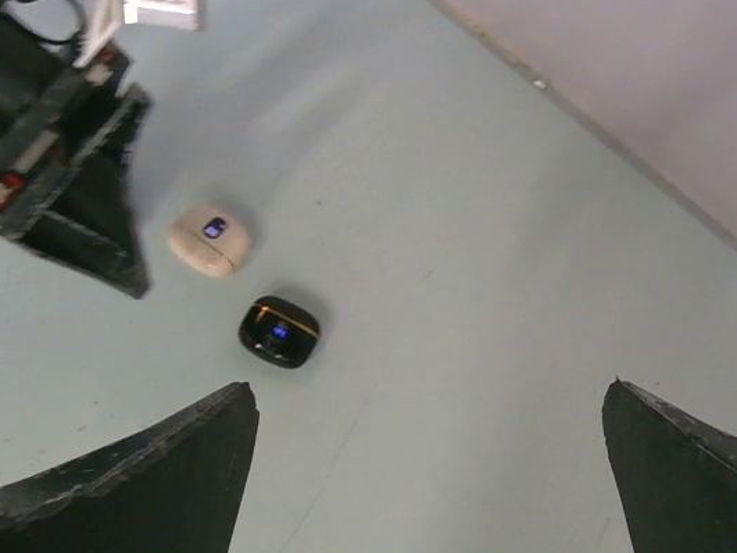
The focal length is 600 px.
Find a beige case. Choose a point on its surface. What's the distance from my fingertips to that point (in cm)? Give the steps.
Where the fingertips would meet: at (429, 395), depth ≈ 14.9 cm
Beige case: at (208, 242), depth ≈ 43.6 cm
Ahead = object depth - fingertip depth = 43.6 - 14.9 = 28.7 cm
Right of the fingertips ≈ -16.2 cm
Down from the fingertips ≈ -7.9 cm
Distance = √(ahead² + right² + down²) = √(28.7² + (-16.2)² + (-7.9)²) = 33.9 cm
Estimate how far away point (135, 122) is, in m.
0.298
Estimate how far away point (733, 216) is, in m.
0.587
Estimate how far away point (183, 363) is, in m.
0.411
